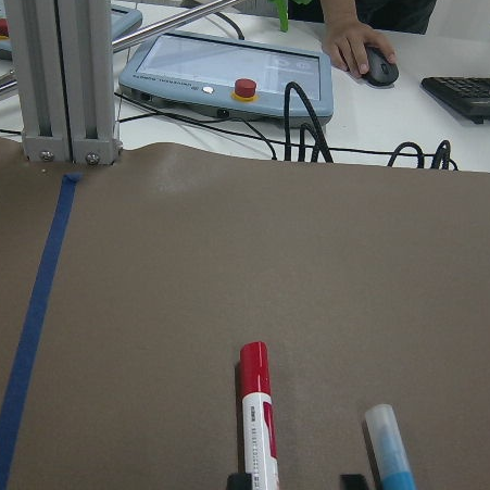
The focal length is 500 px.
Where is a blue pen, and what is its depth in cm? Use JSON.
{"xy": [390, 456], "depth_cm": 27.4}
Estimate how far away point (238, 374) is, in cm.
30.5
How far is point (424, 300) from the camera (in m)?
0.383
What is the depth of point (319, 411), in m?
0.296
